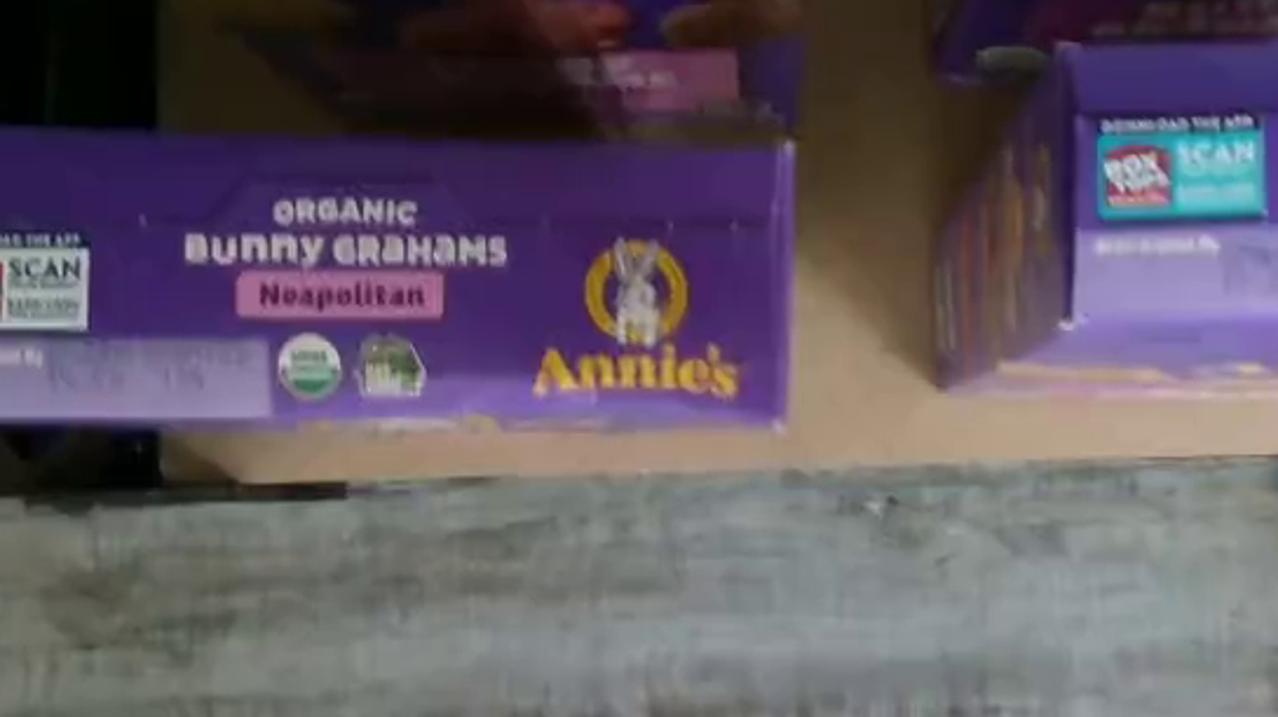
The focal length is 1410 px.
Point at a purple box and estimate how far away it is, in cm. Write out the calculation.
Position in the image: (151, 280)
Endpoints: (371, 419), (374, 142)
Apparent size = √((374 − 371)² + (419 − 142)²) = 277 px
Physical size ≈ 4.3 cm
Distance from the camera = focal length × physical size / apparent size = 1410 × 4.3 / 277 = 21.9 cm
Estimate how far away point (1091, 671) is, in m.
0.470
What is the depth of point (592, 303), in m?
0.215
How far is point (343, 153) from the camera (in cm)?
21.9
